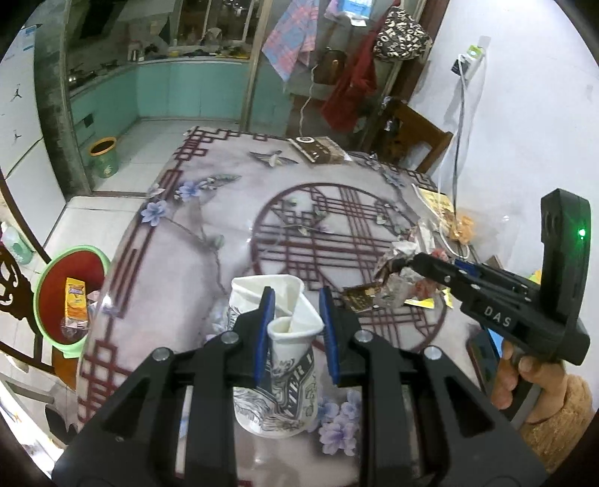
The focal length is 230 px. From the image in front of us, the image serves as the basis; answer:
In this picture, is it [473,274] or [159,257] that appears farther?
[159,257]

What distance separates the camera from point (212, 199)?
43.3cm

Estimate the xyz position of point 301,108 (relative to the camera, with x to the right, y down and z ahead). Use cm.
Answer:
(1.5, -63.8, 103.3)

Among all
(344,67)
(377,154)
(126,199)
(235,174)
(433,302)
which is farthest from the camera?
(126,199)

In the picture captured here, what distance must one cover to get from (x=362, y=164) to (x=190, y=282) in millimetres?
604

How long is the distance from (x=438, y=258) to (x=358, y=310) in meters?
0.194

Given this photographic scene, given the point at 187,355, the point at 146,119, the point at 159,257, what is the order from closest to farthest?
the point at 187,355
the point at 159,257
the point at 146,119

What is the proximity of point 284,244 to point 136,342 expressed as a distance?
29.0cm

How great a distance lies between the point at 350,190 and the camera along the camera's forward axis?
56.7 centimetres

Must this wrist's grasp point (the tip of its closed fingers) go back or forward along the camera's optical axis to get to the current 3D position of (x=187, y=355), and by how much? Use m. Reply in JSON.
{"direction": "back", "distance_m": 0.061}

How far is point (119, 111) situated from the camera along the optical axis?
1.550m

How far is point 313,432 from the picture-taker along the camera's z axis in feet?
0.692

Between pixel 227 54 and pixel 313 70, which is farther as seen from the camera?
pixel 227 54

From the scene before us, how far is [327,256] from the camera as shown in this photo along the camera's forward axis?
16.07 inches

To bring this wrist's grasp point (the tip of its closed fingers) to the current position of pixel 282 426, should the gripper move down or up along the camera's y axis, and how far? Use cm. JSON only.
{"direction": "down", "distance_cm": 6.2}

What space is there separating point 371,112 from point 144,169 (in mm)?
1695

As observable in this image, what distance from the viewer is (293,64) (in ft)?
2.519

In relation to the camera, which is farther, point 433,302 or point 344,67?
point 344,67

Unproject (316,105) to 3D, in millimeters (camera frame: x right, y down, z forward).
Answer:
(89, -645, 1013)

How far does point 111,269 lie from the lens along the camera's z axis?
27.8 centimetres

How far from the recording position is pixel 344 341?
0.076 metres

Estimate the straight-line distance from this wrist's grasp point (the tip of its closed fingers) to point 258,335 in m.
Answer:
0.053

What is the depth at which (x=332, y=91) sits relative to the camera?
934 mm

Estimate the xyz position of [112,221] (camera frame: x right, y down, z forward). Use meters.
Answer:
(-1.195, -0.090, 1.130)

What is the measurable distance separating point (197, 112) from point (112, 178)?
1.274 m

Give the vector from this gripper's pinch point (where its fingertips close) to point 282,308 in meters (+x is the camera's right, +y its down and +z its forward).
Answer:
(-0.008, 0.005, -0.010)

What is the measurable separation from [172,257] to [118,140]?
239.0cm
